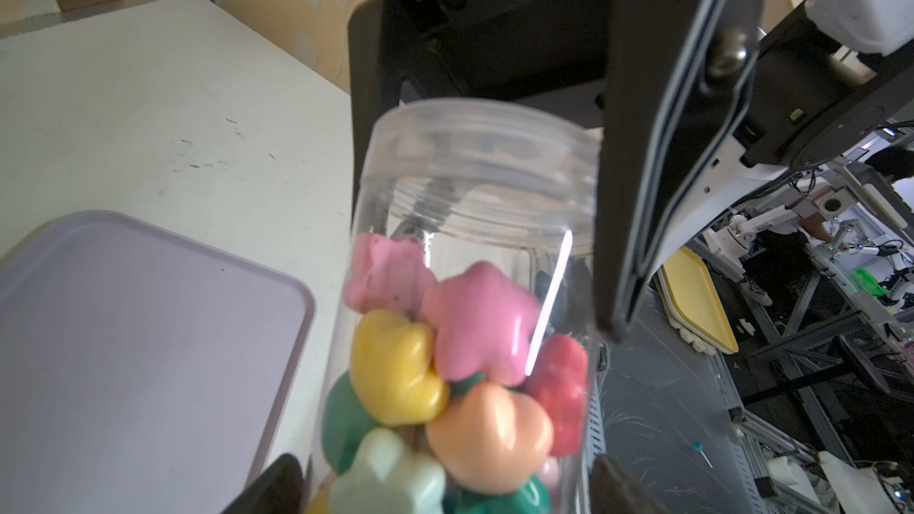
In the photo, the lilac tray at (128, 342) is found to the left of the gripper.
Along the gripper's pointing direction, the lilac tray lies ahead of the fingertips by 165 mm.
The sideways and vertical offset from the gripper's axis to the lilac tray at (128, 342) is 258 mm to the left and 85 mm down.
